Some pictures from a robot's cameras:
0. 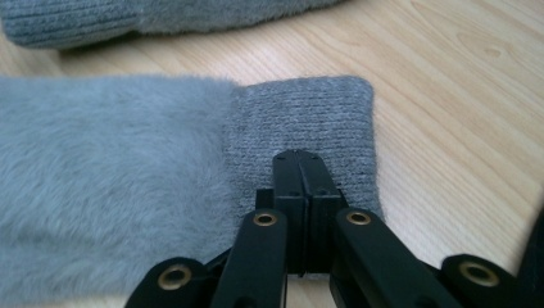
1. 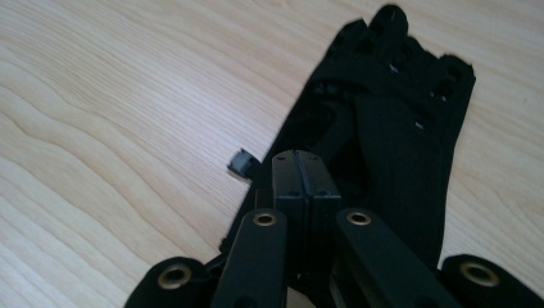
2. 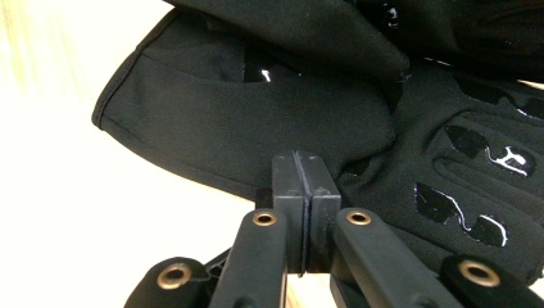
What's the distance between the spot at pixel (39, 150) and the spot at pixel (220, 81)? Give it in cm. approx. 9 cm
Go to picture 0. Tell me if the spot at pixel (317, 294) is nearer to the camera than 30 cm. yes
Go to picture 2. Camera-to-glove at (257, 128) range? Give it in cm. approx. 13 cm
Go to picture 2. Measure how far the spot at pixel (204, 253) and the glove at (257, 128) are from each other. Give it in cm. approx. 6 cm
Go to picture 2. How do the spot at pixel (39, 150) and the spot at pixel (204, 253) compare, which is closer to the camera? the spot at pixel (204, 253)
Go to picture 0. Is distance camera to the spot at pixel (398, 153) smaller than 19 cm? yes
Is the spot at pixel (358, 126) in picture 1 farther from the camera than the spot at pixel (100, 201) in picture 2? yes
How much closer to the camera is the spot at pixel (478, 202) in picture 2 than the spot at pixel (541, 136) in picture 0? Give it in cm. 5 cm
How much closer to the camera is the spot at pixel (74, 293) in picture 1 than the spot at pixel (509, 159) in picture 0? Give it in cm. 2 cm
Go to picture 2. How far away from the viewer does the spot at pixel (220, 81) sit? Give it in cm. approx. 15 cm
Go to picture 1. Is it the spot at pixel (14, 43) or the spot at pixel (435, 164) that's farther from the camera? the spot at pixel (14, 43)
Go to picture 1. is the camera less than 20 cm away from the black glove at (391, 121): yes
